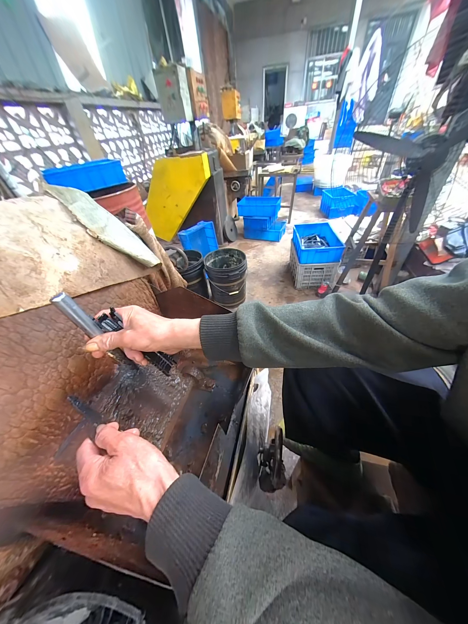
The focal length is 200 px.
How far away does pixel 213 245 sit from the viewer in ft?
8.13

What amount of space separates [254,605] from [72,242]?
52.6cm

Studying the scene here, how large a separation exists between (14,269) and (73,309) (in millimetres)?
136

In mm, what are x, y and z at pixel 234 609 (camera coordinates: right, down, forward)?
(1, 199, 137)

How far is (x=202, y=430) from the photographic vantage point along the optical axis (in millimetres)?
474

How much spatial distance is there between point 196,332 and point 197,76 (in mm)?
2588

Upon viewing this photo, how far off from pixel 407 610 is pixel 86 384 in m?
0.44

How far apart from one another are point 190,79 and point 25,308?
8.199 ft

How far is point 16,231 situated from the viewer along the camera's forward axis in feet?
1.15

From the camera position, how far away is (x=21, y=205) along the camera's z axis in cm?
37.1

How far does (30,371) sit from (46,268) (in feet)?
0.54

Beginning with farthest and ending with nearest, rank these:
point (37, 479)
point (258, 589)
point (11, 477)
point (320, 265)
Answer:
1. point (320, 265)
2. point (37, 479)
3. point (11, 477)
4. point (258, 589)

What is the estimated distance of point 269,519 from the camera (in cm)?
19.4

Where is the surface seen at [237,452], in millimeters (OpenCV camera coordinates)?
(6, 270, 392)

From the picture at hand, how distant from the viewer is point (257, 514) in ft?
0.63

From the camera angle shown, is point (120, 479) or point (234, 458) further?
point (234, 458)

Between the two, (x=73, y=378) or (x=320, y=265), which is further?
(x=320, y=265)

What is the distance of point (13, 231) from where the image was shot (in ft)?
1.15

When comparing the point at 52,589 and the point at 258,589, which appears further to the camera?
the point at 52,589

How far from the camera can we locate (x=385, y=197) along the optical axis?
120.2 centimetres

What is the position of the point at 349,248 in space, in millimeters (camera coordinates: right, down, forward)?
(1141, -628, 2016)

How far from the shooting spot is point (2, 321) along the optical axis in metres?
0.28

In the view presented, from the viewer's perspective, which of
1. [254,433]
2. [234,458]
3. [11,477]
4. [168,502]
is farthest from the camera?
[254,433]
